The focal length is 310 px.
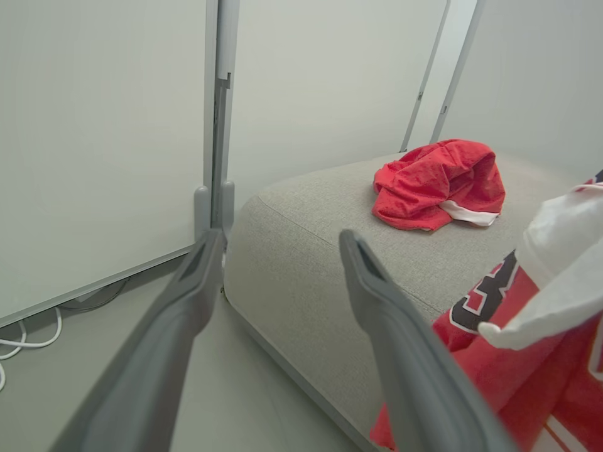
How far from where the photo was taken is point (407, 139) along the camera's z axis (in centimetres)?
141.5

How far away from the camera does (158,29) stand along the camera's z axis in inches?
19.88

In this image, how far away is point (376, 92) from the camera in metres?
1.087

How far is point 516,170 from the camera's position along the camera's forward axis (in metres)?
0.772

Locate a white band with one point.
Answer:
[470,215]

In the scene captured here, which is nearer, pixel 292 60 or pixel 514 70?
pixel 292 60

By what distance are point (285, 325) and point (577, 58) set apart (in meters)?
1.246

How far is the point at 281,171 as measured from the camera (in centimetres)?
91.9

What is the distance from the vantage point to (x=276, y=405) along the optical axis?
21.48 inches

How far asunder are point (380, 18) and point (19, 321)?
121.0 centimetres

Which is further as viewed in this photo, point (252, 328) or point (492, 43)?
point (492, 43)

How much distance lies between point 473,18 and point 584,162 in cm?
64.8

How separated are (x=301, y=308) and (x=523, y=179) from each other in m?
0.627

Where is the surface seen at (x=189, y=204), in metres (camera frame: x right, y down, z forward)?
(-0.268, -0.051, 0.722)

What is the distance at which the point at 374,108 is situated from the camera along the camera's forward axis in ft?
3.723

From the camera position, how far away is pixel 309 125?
910 mm

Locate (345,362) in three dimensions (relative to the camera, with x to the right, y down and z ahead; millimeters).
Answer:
(57, 175, 399)

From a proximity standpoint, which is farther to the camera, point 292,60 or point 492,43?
point 492,43
